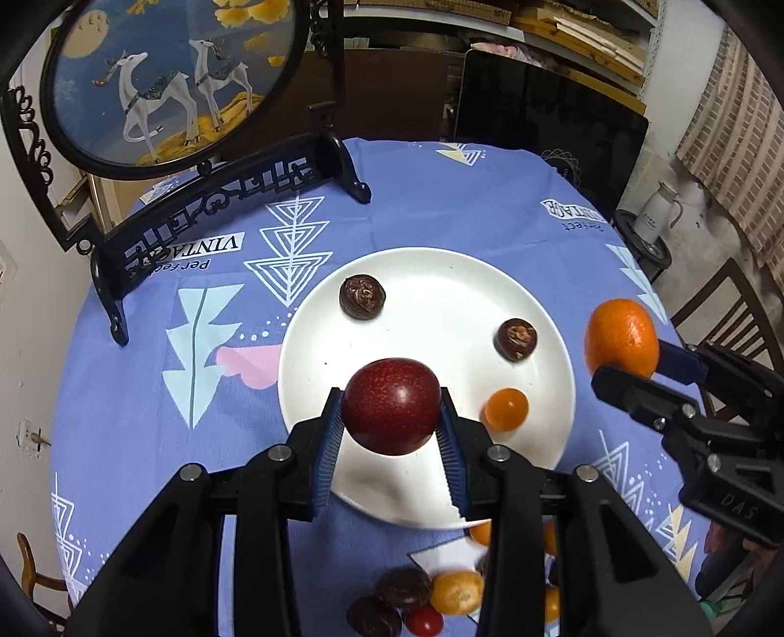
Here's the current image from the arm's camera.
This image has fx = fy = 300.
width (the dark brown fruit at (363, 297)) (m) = 0.042
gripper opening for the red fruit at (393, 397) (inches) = 1.3
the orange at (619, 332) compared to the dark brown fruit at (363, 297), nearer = orange
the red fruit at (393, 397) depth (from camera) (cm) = 9.7
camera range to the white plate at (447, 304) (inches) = 11.7
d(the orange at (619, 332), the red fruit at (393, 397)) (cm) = 10.0
